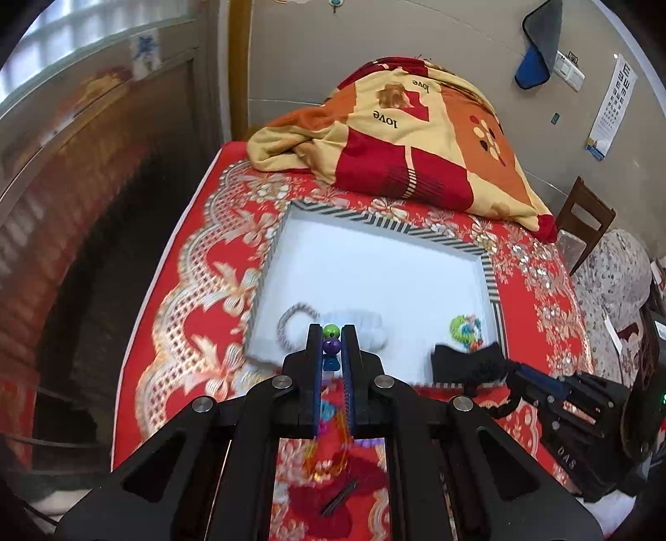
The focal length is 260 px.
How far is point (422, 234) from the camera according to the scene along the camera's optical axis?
14.74 inches

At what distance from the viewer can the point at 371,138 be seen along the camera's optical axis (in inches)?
17.41

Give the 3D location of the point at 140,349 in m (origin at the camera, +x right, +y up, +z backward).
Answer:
(-0.228, -0.093, -0.239)

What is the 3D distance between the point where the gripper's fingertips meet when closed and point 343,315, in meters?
0.131

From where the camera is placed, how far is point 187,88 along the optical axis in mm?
380

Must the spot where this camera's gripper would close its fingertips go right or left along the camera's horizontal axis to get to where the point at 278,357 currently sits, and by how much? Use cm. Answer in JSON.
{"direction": "left", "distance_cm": 5.6}

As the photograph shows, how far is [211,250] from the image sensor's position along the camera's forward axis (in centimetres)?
32.9

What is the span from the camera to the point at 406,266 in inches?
14.37

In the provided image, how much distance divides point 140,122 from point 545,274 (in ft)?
2.836

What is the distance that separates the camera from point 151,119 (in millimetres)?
314

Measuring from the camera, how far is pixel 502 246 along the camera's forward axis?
44.4 centimetres

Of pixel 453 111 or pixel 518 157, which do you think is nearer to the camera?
pixel 453 111

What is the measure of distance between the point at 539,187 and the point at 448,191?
819 millimetres

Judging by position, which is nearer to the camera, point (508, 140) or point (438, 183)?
point (438, 183)

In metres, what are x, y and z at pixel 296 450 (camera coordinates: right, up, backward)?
(-0.034, -0.182, -0.217)

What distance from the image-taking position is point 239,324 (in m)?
0.282

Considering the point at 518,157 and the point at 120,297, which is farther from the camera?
the point at 518,157

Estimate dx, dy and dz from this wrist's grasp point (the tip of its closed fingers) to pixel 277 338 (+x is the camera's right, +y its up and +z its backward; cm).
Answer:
(-5.9, -3.9, -14.8)

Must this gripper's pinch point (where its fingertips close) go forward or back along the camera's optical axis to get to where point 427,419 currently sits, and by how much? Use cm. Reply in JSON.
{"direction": "back", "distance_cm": 6.7}

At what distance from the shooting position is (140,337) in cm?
24.6

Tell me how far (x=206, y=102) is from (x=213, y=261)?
0.468 metres

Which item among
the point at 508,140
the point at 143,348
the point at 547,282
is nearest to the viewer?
the point at 143,348

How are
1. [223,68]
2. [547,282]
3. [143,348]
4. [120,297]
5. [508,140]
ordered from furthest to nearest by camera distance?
1. [508,140]
2. [223,68]
3. [547,282]
4. [120,297]
5. [143,348]

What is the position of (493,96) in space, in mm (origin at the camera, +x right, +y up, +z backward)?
(529, 568, -554)

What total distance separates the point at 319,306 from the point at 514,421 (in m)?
0.336

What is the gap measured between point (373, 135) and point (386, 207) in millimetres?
155
